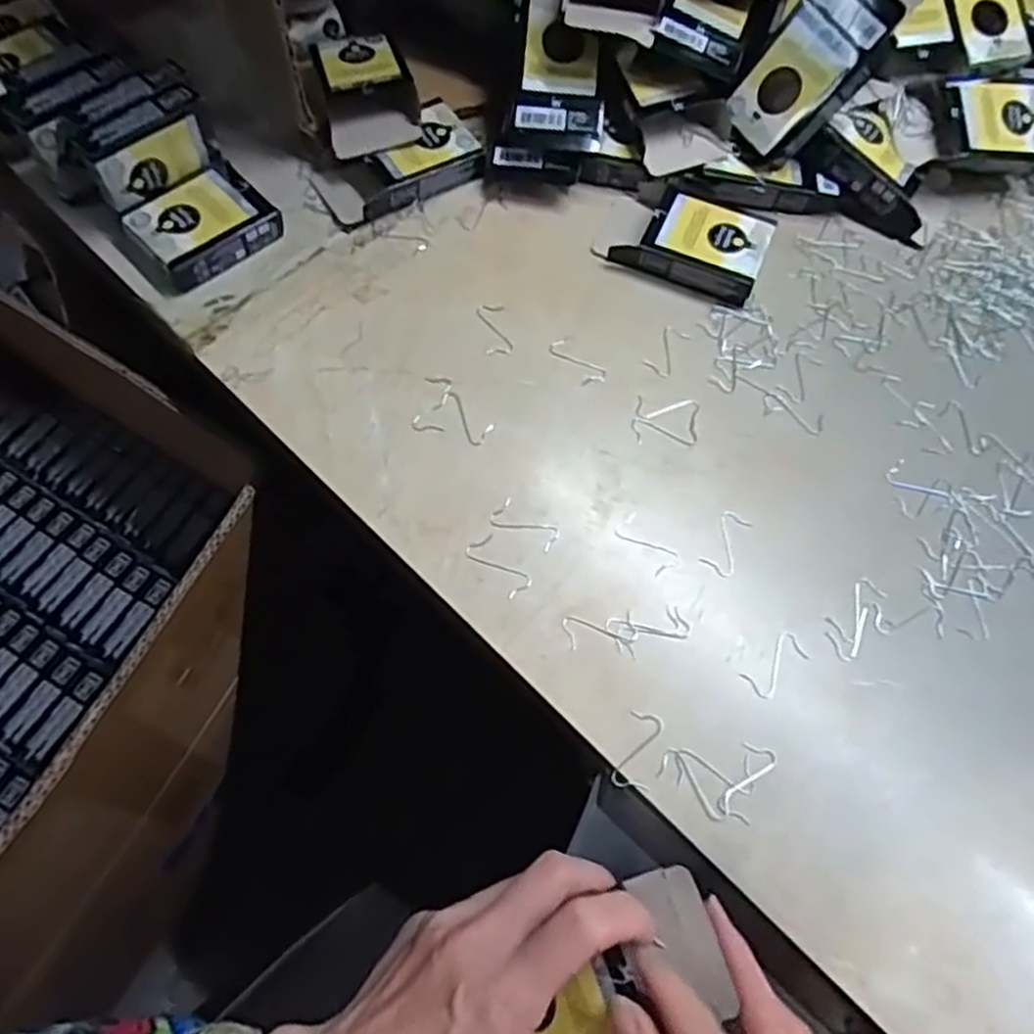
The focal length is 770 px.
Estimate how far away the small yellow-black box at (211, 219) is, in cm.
45.1
